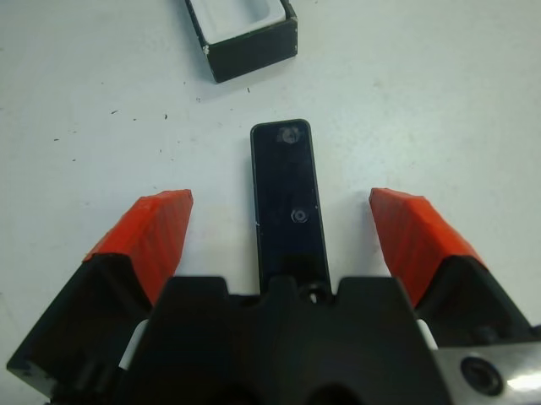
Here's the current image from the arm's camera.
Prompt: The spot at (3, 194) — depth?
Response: 13.5cm

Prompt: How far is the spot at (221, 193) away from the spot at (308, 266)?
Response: 5.7cm

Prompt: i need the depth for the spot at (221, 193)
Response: 12.4cm

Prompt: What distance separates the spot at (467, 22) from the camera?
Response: 13.2cm

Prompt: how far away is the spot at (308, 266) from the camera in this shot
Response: 9.9cm

